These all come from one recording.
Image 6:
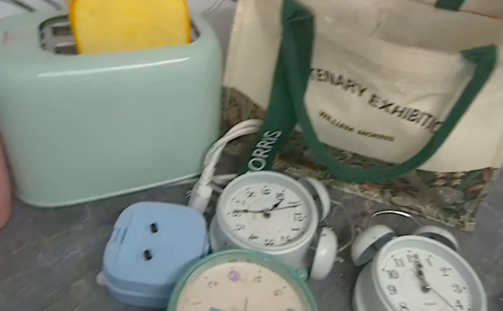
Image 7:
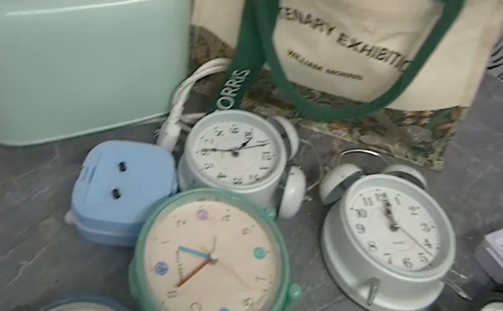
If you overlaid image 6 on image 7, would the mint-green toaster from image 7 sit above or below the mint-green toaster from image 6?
above
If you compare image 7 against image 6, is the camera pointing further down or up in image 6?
up
